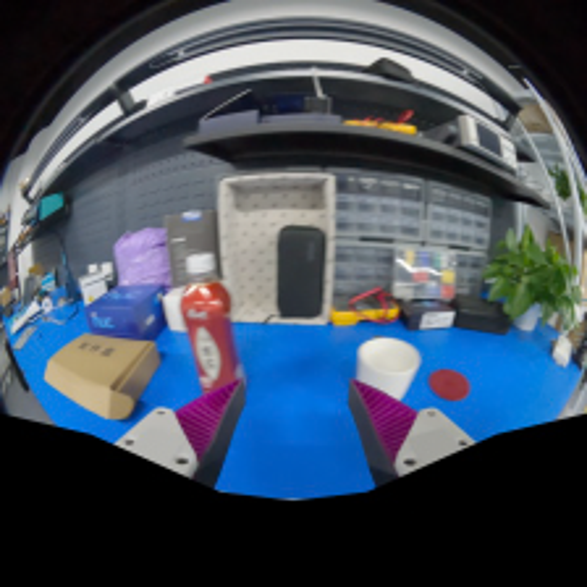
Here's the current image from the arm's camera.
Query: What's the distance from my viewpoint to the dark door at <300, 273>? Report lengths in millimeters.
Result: ~514 mm.
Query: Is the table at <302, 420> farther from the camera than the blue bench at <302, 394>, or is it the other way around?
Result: The blue bench.
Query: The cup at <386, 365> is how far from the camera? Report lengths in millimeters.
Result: ~317 mm.
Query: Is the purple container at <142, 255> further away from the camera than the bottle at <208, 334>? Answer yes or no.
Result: Yes.
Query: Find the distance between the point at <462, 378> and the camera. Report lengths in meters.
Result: ~0.311 m.
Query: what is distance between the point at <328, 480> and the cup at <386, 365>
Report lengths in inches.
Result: ~7.6 in.
